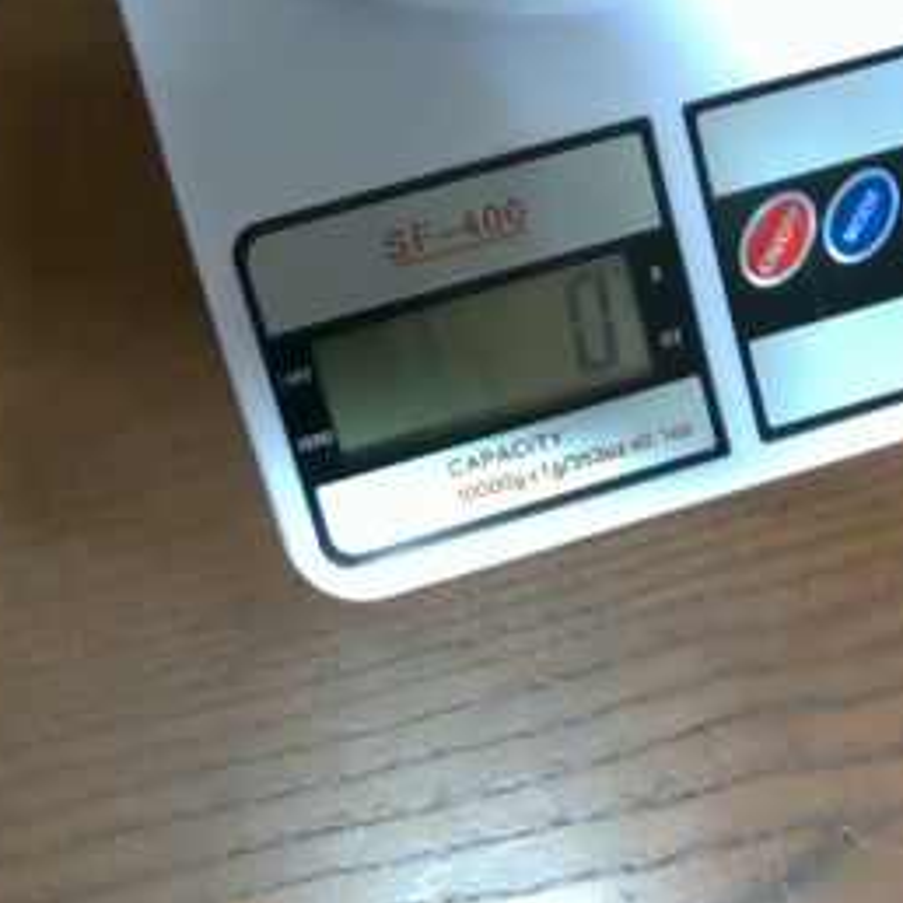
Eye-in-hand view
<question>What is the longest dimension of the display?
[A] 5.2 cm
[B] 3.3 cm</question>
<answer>A</answer>
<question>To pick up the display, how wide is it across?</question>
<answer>2.0 cm</answer>
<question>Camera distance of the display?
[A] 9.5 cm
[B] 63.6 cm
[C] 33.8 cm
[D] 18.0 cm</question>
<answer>D</answer>
